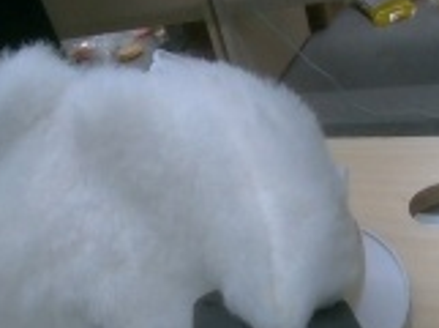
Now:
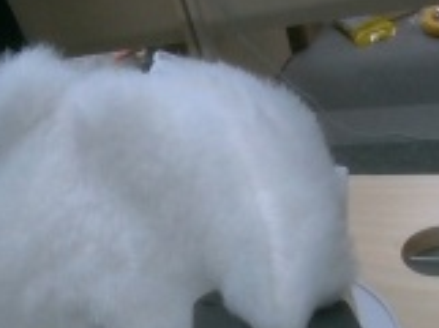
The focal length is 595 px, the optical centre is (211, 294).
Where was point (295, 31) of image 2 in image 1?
[315, 9]
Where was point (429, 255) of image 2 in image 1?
[435, 211]
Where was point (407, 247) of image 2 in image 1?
[414, 202]
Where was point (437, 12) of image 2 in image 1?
out of view
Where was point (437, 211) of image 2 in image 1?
out of view
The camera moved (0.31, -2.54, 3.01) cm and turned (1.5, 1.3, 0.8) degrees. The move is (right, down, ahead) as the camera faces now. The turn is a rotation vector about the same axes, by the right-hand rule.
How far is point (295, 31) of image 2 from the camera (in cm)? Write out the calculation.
In image 1: (315, 9)
Lens distortion: small
With the camera's turn undone = (315, 9) rotated by (-1.5, -1.3, -0.8) degrees = (296, 28)
Disparity in y = 28 - 31 = -3 px, too small to triangulate
Depth by eye ≈ 221.2 cm
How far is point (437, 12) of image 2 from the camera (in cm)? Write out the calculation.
In image 1: out of view, so can't triangulate
Depth by eye ≈ 206.5 cm
